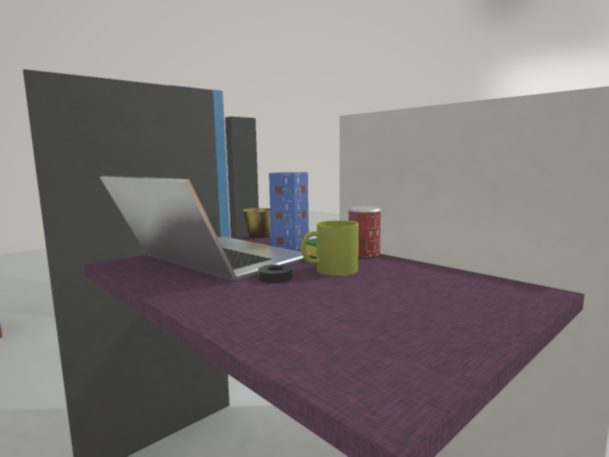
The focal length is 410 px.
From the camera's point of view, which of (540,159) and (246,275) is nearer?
(246,275)

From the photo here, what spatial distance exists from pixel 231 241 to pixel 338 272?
385mm

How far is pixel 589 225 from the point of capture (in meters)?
0.92

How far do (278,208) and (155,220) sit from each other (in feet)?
0.99

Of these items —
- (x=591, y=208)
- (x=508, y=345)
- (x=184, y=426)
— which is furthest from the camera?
(x=184, y=426)

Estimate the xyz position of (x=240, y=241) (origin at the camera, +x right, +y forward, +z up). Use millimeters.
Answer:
(-169, 1065, -33)

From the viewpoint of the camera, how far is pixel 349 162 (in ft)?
4.64

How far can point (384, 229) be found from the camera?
1343mm

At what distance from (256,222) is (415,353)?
2.410ft

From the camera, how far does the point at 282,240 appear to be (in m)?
1.01

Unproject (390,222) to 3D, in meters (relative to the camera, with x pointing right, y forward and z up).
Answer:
(0.281, 1.319, 0.021)

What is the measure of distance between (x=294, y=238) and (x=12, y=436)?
1339 mm

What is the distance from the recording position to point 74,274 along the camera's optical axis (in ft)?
3.86

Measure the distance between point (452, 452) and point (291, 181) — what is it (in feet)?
3.25

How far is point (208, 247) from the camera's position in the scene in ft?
2.43

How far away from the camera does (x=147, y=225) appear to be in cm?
86.3

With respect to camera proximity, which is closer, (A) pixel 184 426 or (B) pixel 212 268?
(B) pixel 212 268

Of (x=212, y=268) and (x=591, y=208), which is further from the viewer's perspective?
(x=591, y=208)

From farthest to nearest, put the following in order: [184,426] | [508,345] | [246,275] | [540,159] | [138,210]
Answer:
[184,426] > [540,159] > [138,210] > [246,275] > [508,345]

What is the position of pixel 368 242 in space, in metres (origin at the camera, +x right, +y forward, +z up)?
(0.142, 0.903, -0.031)

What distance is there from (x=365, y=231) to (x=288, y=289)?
0.27 meters

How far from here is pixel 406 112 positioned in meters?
1.22

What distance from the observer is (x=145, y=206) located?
81.0cm
